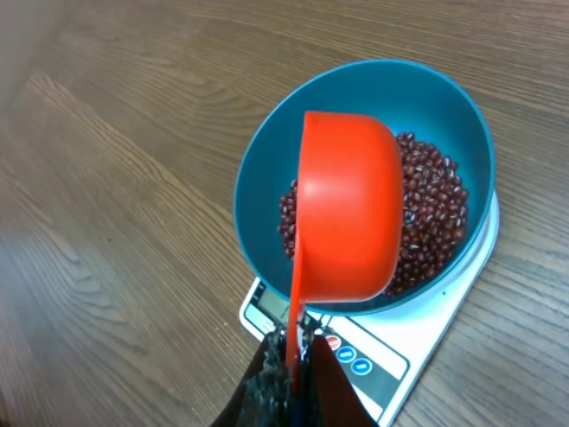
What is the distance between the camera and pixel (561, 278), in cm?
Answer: Approximately 24.7 cm.
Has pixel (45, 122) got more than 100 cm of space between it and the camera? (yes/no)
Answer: no
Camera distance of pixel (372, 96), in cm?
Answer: I'd say 27.5 cm.
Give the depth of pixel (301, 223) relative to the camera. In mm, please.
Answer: I'd estimate 101 mm.
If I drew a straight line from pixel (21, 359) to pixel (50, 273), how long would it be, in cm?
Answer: Roughly 10.9 cm in a straight line.
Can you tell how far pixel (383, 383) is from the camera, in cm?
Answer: Somewhere near 26.4 cm.
